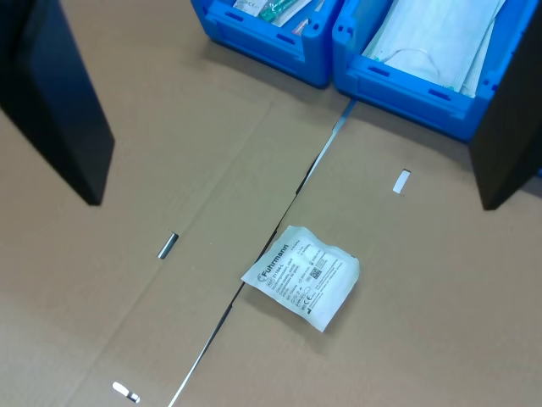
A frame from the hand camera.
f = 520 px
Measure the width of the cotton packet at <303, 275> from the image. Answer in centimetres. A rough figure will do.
8 centimetres.
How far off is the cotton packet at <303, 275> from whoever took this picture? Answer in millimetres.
443 millimetres.
